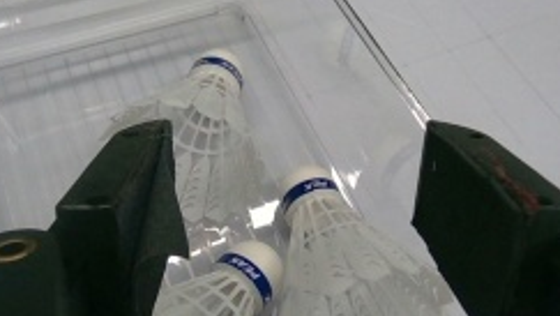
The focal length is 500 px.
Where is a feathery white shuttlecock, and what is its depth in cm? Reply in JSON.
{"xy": [215, 158], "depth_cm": 22.5}
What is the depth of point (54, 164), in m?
0.23
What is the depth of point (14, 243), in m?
0.07
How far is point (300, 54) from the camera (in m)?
0.27
